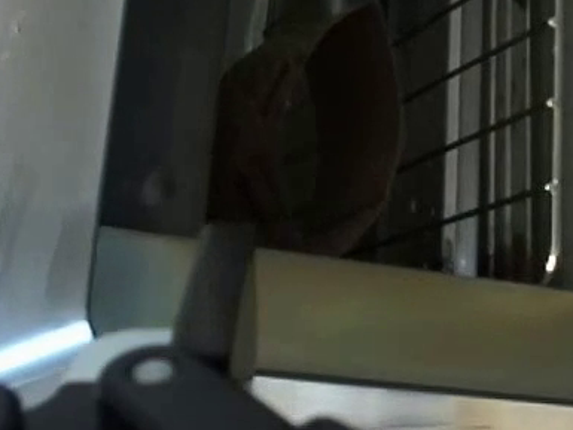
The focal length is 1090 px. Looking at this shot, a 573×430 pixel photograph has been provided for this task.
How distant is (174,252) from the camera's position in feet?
0.77

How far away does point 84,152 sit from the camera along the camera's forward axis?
24.9cm

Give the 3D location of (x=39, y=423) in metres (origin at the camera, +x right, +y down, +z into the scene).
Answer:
(-0.025, 0.021, 0.117)

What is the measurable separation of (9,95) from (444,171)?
150mm

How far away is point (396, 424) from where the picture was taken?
33.9cm

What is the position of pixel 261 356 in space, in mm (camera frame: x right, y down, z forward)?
(-5, 30, 237)

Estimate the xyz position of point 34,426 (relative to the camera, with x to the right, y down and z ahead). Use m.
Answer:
(-0.026, 0.022, 0.116)

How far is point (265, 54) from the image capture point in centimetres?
37.0

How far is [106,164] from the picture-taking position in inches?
9.25

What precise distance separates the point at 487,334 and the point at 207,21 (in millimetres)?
99

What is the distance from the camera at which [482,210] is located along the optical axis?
38.1 cm

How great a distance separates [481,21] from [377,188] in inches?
3.59

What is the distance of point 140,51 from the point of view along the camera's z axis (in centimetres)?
24.5

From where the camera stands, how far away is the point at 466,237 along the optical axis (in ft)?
1.26

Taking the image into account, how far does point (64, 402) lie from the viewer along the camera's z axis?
121mm
